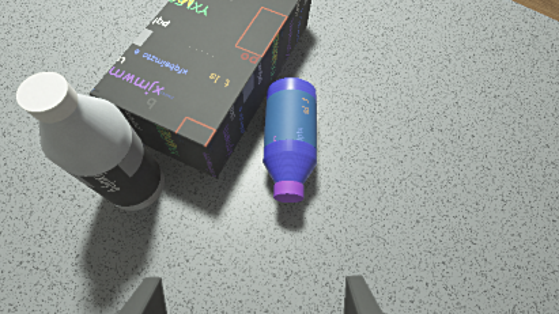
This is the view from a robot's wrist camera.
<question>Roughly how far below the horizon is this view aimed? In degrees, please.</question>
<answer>About 64°.</answer>
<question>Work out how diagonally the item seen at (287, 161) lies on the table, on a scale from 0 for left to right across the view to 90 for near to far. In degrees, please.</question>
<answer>About 88°.</answer>
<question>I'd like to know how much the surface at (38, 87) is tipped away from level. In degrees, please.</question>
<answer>About 0°.</answer>
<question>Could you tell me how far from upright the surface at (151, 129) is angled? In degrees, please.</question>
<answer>About 1°.</answer>
